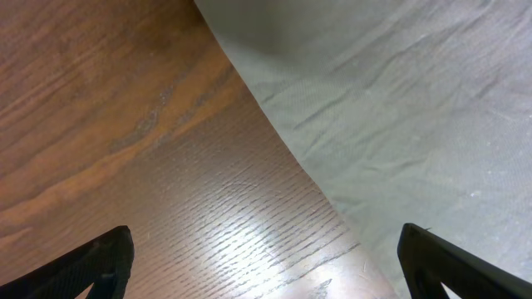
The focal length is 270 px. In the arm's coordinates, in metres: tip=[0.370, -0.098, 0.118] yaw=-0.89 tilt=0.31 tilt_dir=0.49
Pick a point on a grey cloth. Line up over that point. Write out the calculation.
Grey cloth: pixel (388, 80)
Spot straight below the gripper: (255, 172)
Error right in the image ≈ 0.095 m
Error up in the image ≈ 0.071 m
Image right, in the arm's axes = (cos(yaw), sin(yaw)) = (cos(-0.89), sin(-0.89)) = (0.629, -0.777)
Image up, in the arm's axes = (-sin(yaw), cos(yaw)) = (0.777, 0.629)
Move = error right · image right + error up · image up = 0.095 · (0.629, -0.777) + 0.071 · (0.777, 0.629) = (0.115, -0.029) m
New position = tip + move = (0.370, -0.098) + (0.115, -0.029) = (0.485, -0.127) m
Length of the move = √(0.115² + (-0.029)²) = 0.119 m
Lined up before moving (within 0.02 m)? 0.119 ≥ 0.02, so no
